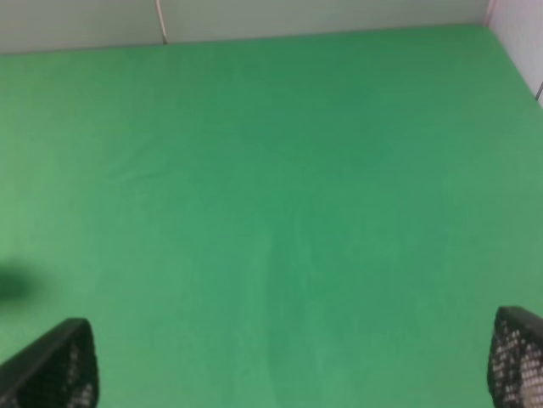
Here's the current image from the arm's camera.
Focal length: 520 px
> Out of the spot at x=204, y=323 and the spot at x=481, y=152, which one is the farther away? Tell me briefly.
That's the spot at x=481, y=152.
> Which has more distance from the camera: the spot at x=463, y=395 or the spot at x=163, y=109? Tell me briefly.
The spot at x=163, y=109 sits farther back.
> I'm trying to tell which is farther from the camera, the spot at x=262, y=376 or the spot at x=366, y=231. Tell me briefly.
The more distant is the spot at x=366, y=231.
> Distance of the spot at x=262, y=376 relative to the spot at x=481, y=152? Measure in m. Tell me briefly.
Estimated: 0.310 m.
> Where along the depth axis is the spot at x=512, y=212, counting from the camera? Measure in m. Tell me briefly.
0.467 m or so.
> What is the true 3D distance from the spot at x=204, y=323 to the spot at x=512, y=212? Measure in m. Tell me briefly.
It comes to 0.289 m.
